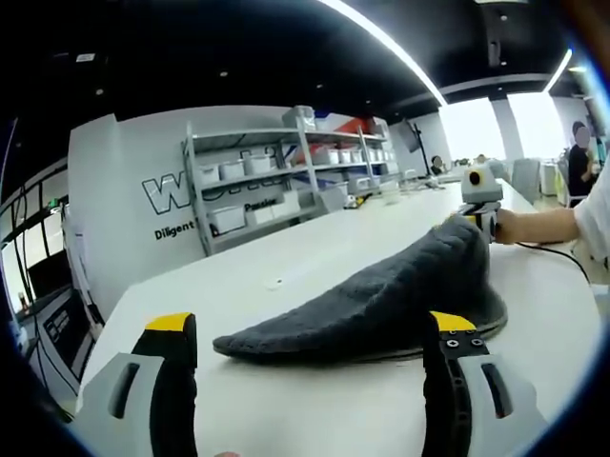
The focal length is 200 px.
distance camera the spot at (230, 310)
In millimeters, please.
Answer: 331 millimeters.
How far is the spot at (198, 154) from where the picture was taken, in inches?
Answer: 88.6 inches.
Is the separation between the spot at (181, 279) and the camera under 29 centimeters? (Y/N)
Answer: N.
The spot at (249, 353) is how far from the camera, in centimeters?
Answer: 19.2 centimeters.
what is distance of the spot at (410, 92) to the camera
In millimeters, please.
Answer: 3476 millimeters.
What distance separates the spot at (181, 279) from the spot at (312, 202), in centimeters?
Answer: 255.9 centimeters.
